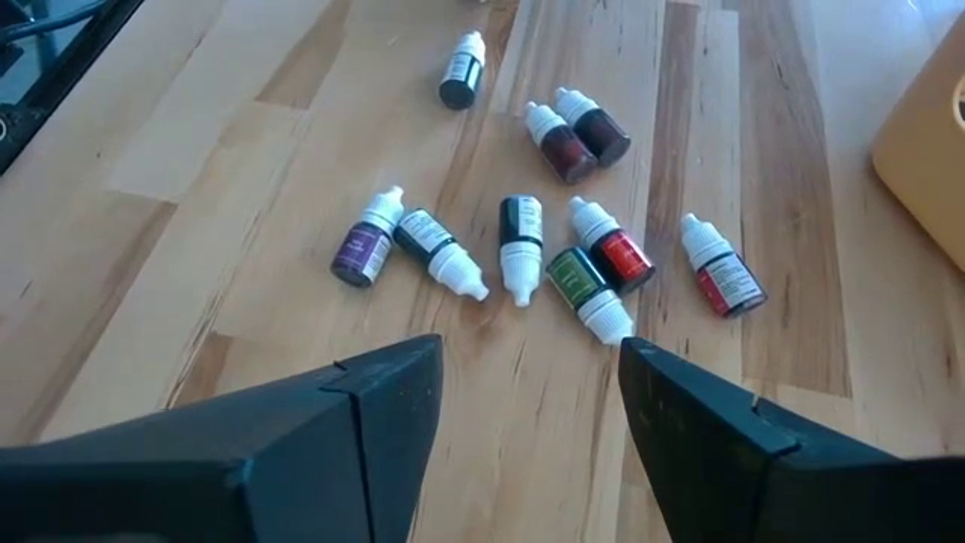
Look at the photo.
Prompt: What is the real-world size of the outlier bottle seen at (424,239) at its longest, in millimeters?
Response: Estimated 48 mm.

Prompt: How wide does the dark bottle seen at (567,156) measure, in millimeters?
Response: Somewhere near 18 mm.

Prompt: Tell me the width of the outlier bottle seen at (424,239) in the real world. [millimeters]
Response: 17 mm, roughly.

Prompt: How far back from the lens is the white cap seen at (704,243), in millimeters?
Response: Estimated at 208 mm.

